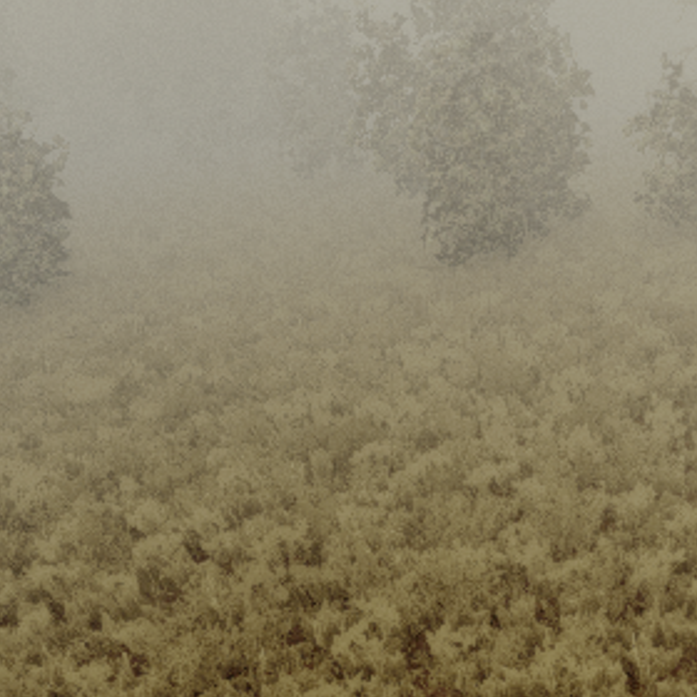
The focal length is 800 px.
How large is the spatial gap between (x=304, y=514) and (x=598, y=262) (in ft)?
36.0

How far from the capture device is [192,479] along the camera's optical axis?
34.9 feet

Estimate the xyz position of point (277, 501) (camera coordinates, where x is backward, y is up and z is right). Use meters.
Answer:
(-9.83, -1.90, -0.79)

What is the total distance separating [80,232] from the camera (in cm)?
3063

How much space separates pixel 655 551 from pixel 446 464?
2.82 metres

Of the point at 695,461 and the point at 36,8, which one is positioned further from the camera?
the point at 36,8

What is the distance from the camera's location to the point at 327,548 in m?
8.57

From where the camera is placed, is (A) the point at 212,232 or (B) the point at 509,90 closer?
(B) the point at 509,90

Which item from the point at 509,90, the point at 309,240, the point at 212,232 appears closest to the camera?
the point at 509,90

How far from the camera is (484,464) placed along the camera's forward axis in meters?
9.20

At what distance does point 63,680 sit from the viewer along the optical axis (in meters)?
7.51

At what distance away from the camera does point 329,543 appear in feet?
28.4

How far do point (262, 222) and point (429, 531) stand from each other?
67.8 feet

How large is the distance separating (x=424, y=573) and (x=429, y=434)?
12.2 ft

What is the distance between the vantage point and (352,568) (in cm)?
746

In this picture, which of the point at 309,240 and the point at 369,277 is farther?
the point at 309,240

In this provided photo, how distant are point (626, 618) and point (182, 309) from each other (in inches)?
535

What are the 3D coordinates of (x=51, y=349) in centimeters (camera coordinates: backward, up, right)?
(-1701, -19, -552)

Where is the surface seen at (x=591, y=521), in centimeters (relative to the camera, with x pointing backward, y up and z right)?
(-815, -188, 263)

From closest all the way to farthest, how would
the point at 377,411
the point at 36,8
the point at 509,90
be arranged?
the point at 377,411 → the point at 509,90 → the point at 36,8

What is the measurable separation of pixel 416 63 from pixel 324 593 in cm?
1850

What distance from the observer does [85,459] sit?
39.9ft
